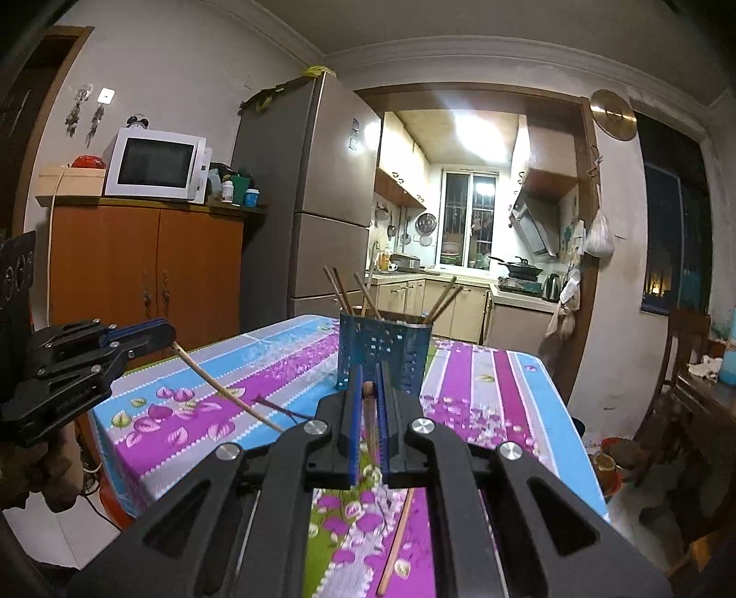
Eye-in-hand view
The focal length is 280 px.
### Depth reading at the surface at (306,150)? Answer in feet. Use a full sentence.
The z-distance from the camera to the surface at (306,150) is 3.4 ft.

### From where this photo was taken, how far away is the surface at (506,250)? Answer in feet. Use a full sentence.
The estimated depth of the surface at (506,250) from the camera is 10.8 ft.

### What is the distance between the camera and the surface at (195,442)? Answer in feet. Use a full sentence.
The surface at (195,442) lies at roughly 0.9 ft from the camera.

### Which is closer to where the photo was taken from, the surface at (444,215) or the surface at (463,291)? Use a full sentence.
Of the surface at (463,291) and the surface at (444,215), the one nearer the lens is the surface at (463,291).

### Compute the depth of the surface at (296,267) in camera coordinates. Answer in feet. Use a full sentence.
The depth of the surface at (296,267) is 3.6 ft.

